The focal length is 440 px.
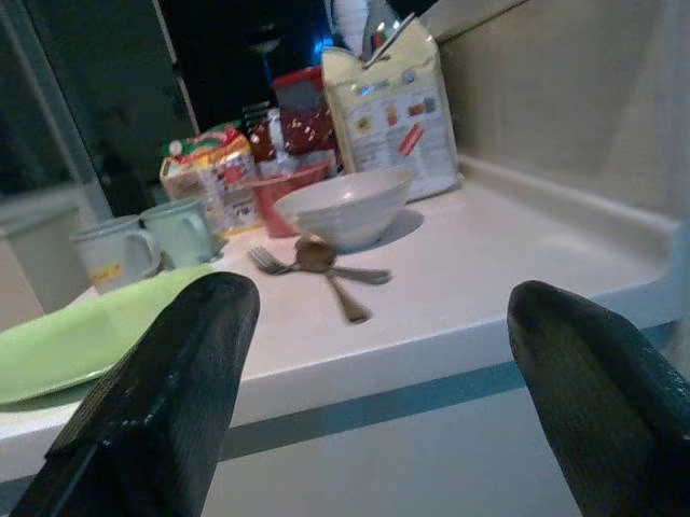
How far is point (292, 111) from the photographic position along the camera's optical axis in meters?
0.67

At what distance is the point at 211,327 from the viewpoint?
0.07 meters

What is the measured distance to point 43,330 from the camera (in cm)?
44.4

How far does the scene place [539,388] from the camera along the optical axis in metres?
0.09

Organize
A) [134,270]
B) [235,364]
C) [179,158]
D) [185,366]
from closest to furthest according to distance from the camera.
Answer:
1. [185,366]
2. [235,364]
3. [134,270]
4. [179,158]

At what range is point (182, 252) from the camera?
1.839 feet

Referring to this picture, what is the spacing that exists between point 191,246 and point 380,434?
35.6 cm

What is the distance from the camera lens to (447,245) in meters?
0.43

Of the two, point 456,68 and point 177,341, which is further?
point 456,68

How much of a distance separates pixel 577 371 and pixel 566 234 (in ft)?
1.12

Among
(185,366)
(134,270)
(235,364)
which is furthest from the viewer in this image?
(134,270)

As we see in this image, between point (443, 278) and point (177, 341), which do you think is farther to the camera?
point (443, 278)

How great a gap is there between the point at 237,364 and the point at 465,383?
0.27 m

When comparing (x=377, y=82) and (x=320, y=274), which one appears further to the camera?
(x=377, y=82)

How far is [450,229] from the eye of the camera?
0.47 m

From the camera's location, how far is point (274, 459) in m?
0.34

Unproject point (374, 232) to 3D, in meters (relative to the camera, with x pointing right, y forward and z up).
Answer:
(0.026, 0.465, 0.026)

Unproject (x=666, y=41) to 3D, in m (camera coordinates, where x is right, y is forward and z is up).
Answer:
(0.186, 0.258, 0.127)

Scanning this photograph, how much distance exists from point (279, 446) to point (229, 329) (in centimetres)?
28.0

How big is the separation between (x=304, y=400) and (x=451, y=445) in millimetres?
128

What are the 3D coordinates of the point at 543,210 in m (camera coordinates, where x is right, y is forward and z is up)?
(0.191, 0.430, 0.045)

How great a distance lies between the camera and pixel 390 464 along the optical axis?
1.136 ft

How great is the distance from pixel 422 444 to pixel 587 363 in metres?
0.30
